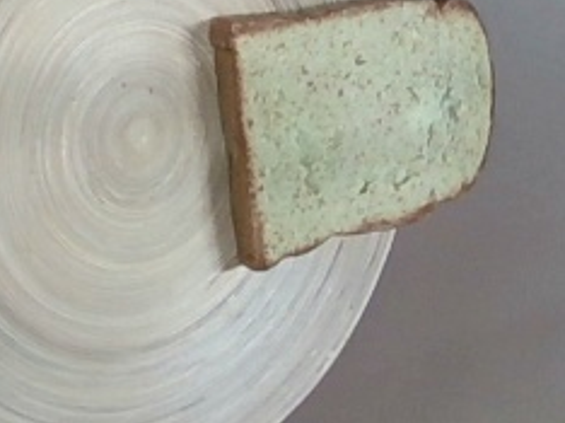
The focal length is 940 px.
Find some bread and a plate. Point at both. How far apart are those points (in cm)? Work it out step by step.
Bread: pixel (356, 107), depth ≈ 43.3 cm
Plate: pixel (49, 313), depth ≈ 37.9 cm
Difference across the image ≈ 15.9 cm
Depth difference = 43.3 - 37.9 = 5.4 cm
Distance = √(difference across the image² + depth difference²) = √(15.9² + 5.4²) = 16.8 cm
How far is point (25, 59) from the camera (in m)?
0.35
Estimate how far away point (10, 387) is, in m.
0.36
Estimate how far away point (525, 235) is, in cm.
65.5
